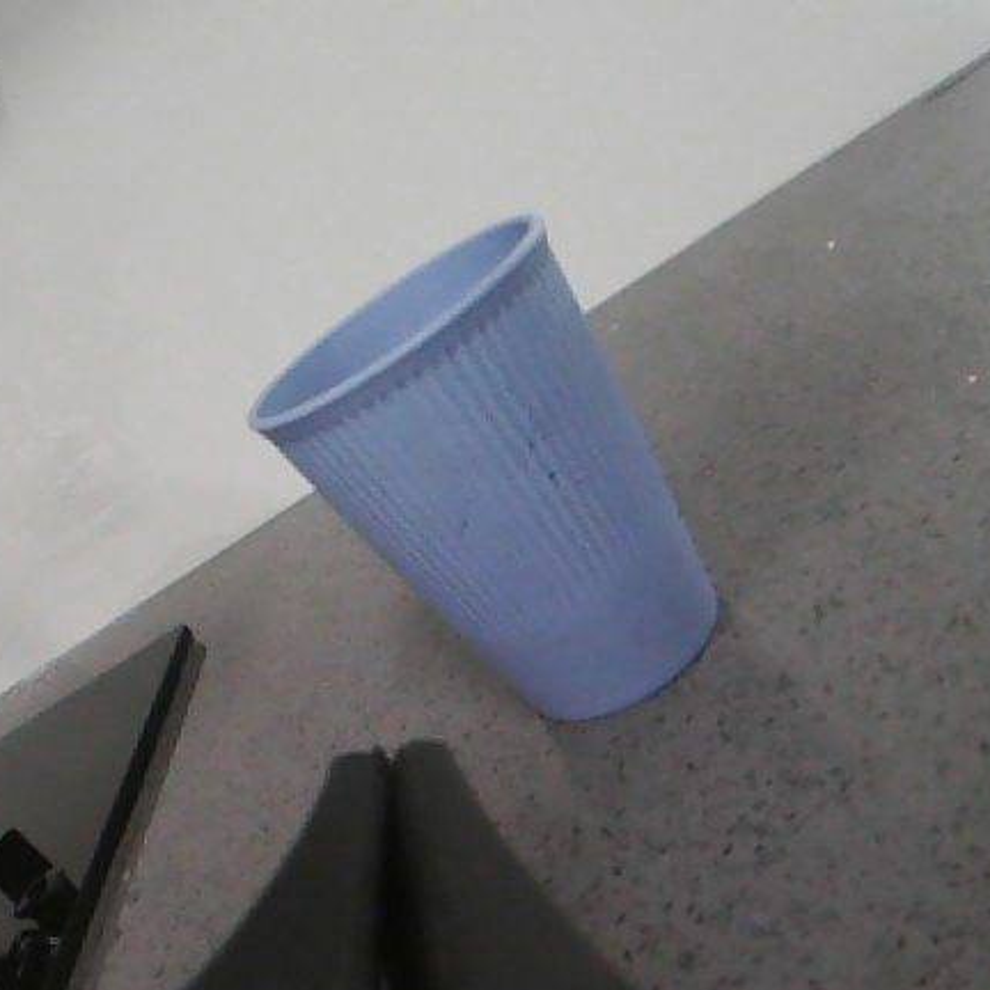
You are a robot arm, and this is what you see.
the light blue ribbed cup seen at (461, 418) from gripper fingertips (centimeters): 12.8
